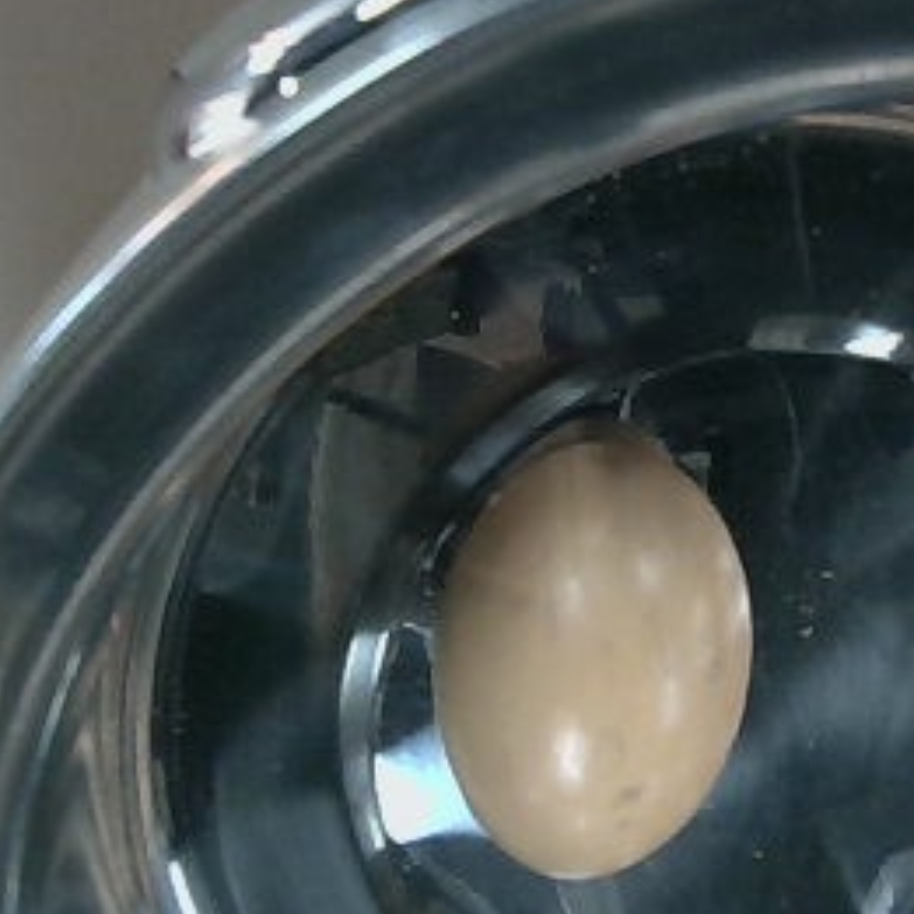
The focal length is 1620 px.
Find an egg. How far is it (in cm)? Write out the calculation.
Location: (593, 632)
Opposite edges: (593, 435), (593, 873)
Size in the image = 873 − 435 = 438 px
True size ≈ 4.2 cm
Distance from the camera = focal length × true size ÷ size in the image = 1620 × 4.2 ÷ 438 = 15.5 cm
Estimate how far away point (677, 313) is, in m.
0.24
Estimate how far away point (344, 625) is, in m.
0.24
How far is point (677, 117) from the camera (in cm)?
15.1
